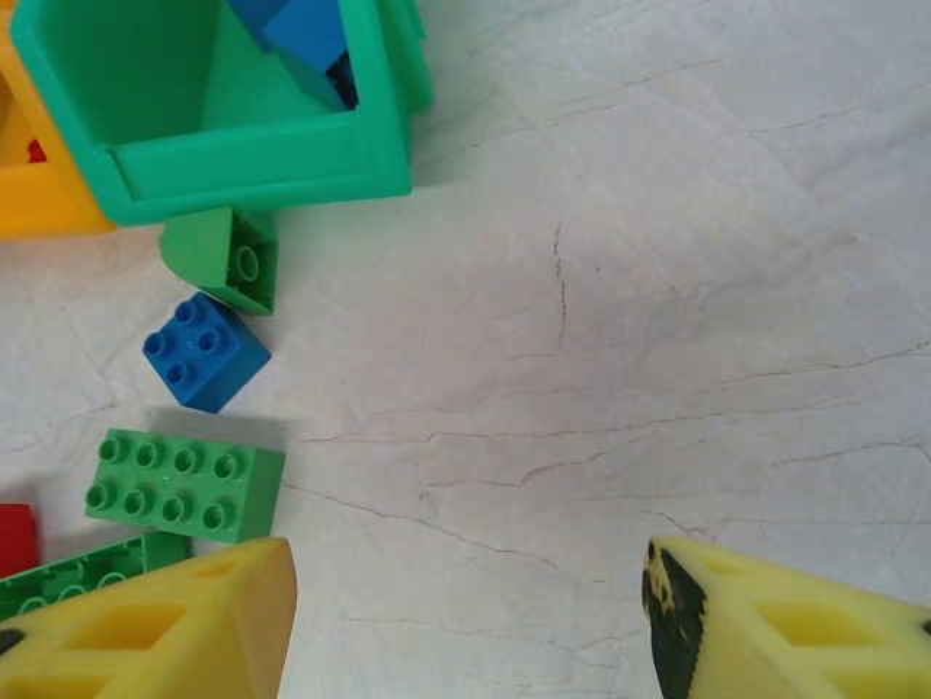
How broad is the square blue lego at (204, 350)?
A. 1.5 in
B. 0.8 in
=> A. 1.5 in
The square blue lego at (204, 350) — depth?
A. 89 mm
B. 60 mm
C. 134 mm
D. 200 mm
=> D. 200 mm
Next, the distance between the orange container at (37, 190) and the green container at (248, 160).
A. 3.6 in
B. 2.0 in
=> A. 3.6 in
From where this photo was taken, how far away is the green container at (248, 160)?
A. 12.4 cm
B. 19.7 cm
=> B. 19.7 cm
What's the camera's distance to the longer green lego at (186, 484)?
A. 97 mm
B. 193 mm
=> B. 193 mm
